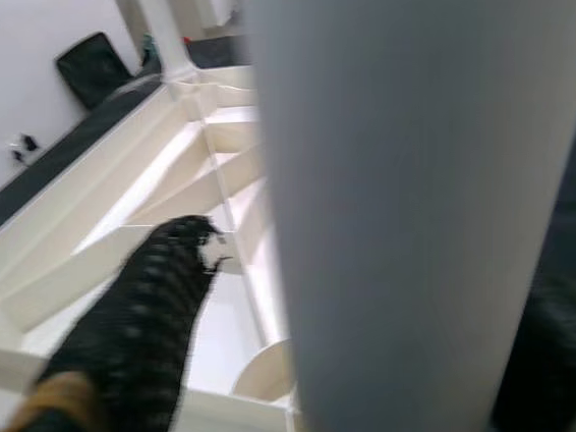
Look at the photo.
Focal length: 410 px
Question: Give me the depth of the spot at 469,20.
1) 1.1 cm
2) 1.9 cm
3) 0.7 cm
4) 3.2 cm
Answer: 4

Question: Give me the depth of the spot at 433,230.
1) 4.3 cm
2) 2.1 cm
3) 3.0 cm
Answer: 1

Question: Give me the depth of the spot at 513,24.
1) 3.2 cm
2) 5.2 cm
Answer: 1

